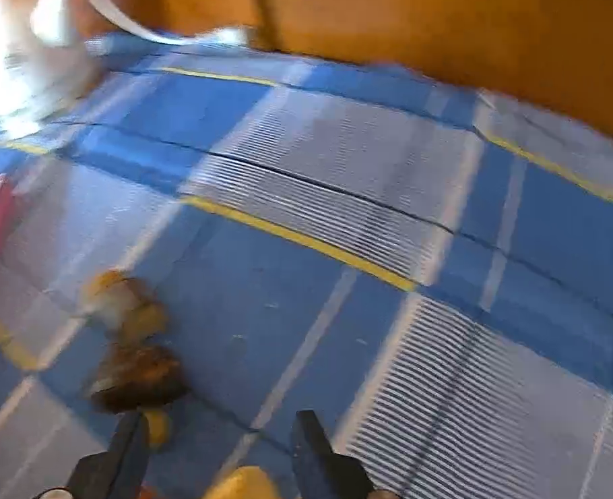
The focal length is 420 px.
What's the depth of the spot at pixel (128,220) in this frame (centimeters)? Digits only.
27.5

Give the depth of the spot at pixel (422,59) relative to the camera. Give it in centimeters. Digits only.
36.9

The spot at pixel (513,472) is it farther from camera than the spot at pixel (118,236)? Yes or no?
No

